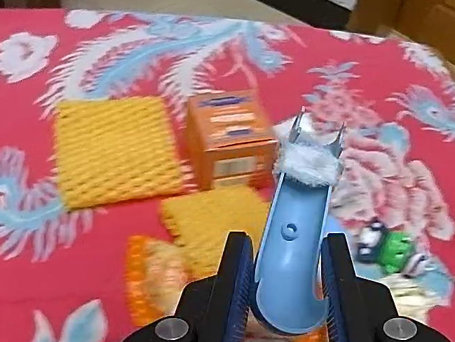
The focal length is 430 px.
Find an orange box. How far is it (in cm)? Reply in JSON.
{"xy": [231, 142], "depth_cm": 24.0}
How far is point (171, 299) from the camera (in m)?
0.19
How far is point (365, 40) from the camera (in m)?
0.46
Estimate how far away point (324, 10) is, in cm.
153.1
